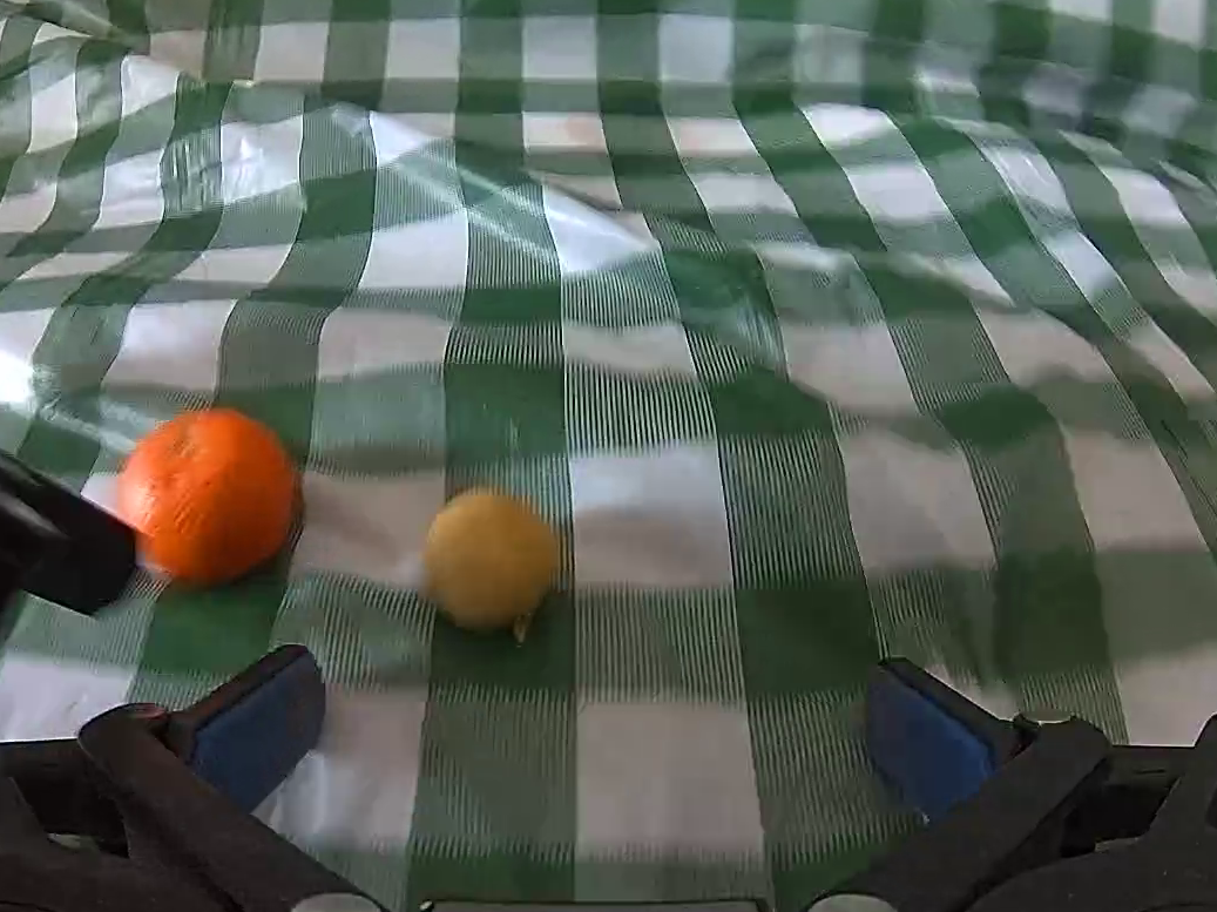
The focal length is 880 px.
Operator: Determine whether the yellow-brown fruit at (x=491, y=556) is narrower than 4.4 cm. Answer in JSON.
Robot: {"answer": true}
Operator: Find the distance between the orange fruit at (x=208, y=509) and the camera. [centimeters] Answer in JSON.
Robot: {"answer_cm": 15.5}
Operator: Looking at this photo, what's the depth of the yellow-brown fruit at (x=491, y=556), in centimeters? Answer in JSON.
Robot: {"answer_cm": 15.8}
Operator: Tell me how far into the scene the checked cloth sits, measured from the camera. [centimeters] Answer in JSON.
Robot: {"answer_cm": 34.9}
